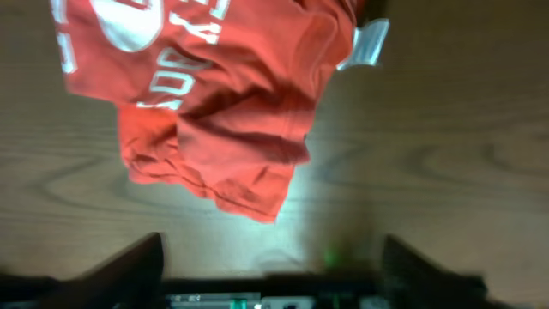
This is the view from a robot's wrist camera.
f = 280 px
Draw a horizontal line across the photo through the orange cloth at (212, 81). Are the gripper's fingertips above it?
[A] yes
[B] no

[B] no

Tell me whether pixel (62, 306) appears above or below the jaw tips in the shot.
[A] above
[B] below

[B] below

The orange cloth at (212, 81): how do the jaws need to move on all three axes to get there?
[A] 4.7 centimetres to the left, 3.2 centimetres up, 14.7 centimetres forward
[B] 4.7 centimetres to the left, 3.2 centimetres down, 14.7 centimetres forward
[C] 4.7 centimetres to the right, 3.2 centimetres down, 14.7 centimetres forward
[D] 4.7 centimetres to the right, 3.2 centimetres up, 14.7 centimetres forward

[A] 4.7 centimetres to the left, 3.2 centimetres up, 14.7 centimetres forward

